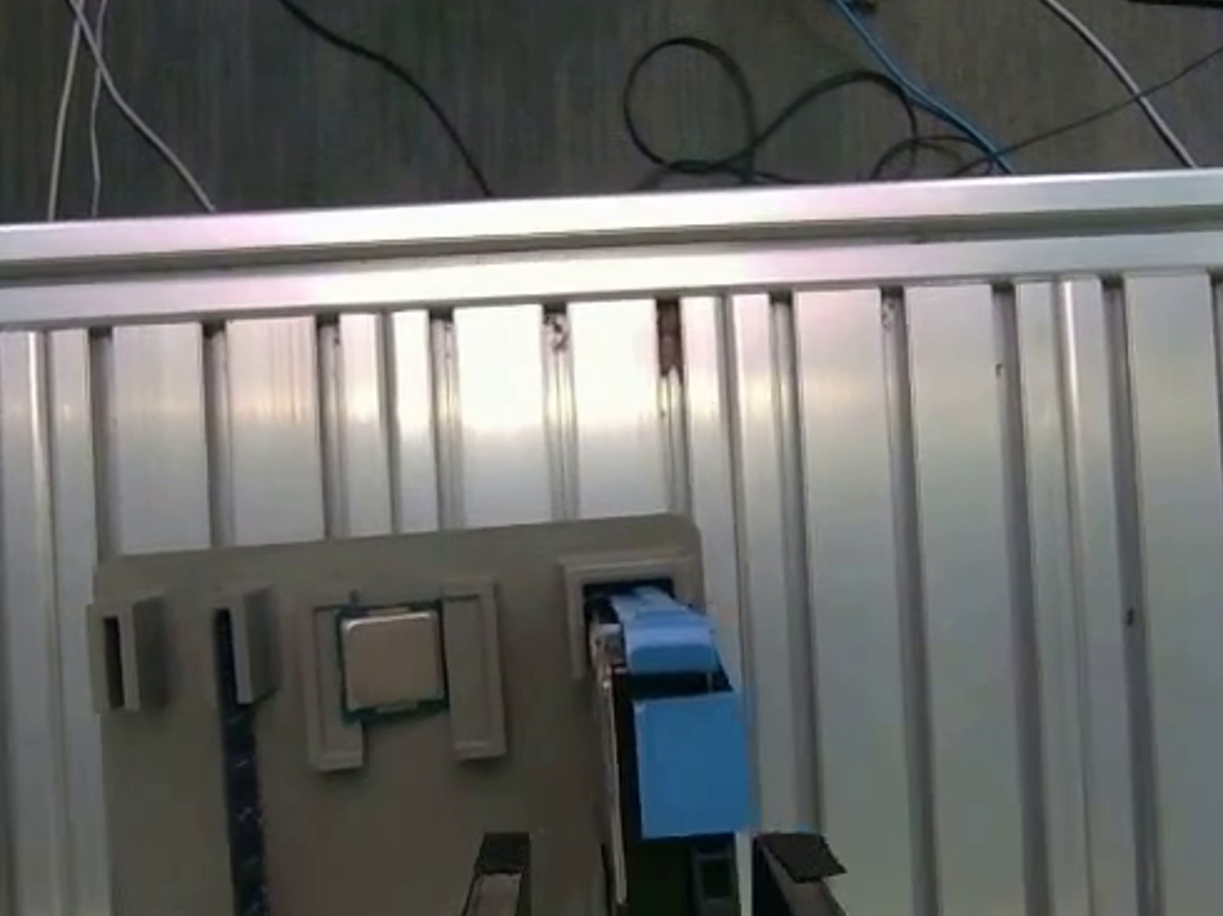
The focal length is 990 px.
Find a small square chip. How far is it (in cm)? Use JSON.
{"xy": [390, 662], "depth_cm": 32.6}
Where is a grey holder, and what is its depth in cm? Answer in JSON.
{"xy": [515, 572], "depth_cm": 33.6}
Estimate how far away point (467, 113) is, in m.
1.188
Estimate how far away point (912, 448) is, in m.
0.351
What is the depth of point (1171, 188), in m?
0.350
